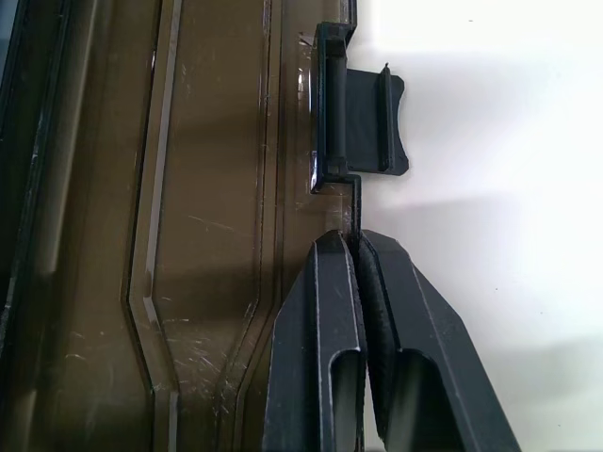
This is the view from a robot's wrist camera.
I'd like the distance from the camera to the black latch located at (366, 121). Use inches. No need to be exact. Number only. 4
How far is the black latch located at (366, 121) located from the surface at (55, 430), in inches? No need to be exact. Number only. 4
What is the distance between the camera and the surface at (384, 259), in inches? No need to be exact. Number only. 3
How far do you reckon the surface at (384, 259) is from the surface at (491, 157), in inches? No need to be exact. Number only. 3
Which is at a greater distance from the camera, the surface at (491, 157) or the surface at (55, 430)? surface at (491, 157)
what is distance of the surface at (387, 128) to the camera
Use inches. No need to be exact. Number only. 4
